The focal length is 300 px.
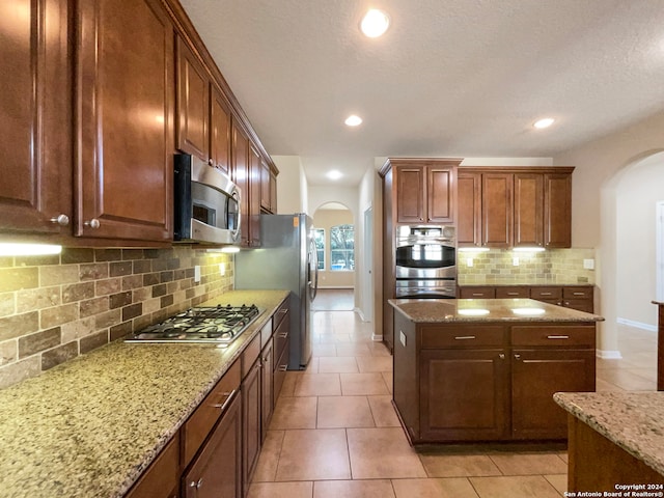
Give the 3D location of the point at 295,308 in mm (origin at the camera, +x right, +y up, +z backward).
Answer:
(-389, -631, -3121)

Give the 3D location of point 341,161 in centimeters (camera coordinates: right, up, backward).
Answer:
(15, 133, -448)

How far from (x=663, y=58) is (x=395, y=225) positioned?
7.91ft

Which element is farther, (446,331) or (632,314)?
(632,314)

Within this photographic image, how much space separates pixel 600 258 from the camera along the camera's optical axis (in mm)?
3621

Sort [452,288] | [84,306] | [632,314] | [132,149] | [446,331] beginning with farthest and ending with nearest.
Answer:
1. [632,314]
2. [452,288]
3. [446,331]
4. [84,306]
5. [132,149]

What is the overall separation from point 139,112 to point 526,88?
2.77 metres

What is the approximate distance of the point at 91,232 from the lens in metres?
0.87

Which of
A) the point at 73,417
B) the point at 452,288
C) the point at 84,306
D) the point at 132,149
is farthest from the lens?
the point at 452,288

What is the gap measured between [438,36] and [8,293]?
2.37 m

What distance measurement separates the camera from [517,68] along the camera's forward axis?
213 centimetres

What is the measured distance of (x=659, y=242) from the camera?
4.59m

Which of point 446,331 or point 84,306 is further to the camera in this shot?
point 446,331

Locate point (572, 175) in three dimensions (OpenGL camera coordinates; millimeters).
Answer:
(3228, 983, -3967)

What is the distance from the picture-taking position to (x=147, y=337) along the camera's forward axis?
1423mm

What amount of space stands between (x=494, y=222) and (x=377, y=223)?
1557 mm

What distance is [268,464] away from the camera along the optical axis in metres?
1.82

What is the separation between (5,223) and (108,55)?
64 cm

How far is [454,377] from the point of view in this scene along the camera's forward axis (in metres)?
1.88

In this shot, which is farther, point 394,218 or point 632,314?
point 632,314

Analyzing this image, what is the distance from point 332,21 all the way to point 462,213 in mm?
2975

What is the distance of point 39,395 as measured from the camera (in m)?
0.89

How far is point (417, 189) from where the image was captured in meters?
3.63
